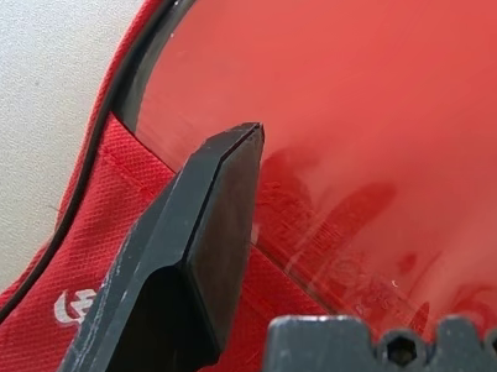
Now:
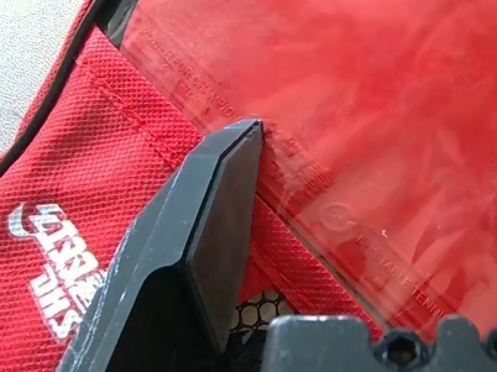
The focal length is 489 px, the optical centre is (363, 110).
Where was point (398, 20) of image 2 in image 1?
[392, 49]
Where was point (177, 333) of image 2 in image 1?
on the gripper
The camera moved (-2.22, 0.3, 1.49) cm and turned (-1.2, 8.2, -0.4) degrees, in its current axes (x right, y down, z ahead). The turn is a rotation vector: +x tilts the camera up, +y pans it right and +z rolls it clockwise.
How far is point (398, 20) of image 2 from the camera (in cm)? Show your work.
Match in image 1: (392, 49)
Lens distortion: small
Without the rotation = (392, 49) rotated by (1.2, -8.2, 0.4) degrees = (322, 38)
Shift in x = 322 - 398 = -76 px
Pixels from centre = 322 - 363 = -41 px
Depth = (focal length · move right - pixels from centre · move ahead) / shift = (489 · (-2.22) - (-41) · 1.49) / (-76) = (-1085.58 - (-61.09)) / (-76) = -1024.49 / (-76) = 13.5 cm
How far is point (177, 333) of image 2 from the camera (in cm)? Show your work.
Match in image 1: it moves with the camera, so can't triangulate
Depth by eye ≈ 7.6 cm
